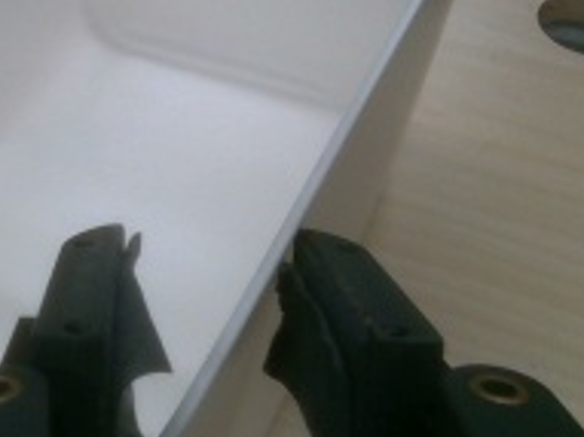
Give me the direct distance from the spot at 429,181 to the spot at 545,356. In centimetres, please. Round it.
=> ~8 centimetres
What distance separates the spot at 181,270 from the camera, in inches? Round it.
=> It's about 10 inches away.
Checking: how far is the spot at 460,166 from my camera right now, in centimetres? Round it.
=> It's 30 centimetres away.
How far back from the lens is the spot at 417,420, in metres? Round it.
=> About 0.08 metres from the camera.
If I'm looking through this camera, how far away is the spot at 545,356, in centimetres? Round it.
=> Roughly 26 centimetres.
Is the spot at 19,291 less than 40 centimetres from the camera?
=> Yes.
